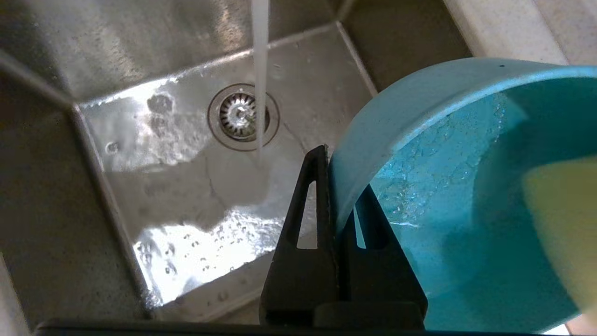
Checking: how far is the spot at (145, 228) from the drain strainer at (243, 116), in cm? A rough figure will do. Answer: 23 centimetres
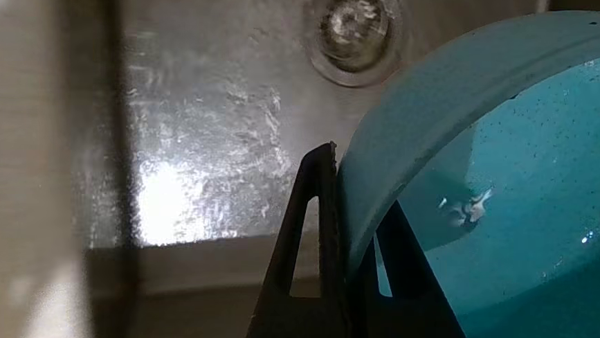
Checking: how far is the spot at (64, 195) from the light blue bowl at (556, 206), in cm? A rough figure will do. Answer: 23 centimetres
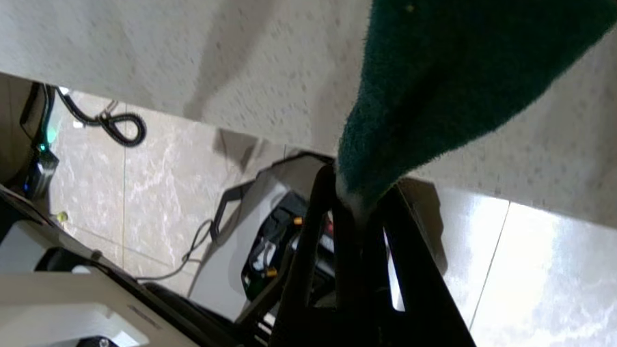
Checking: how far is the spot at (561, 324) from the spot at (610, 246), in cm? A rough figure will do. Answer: 22 centimetres
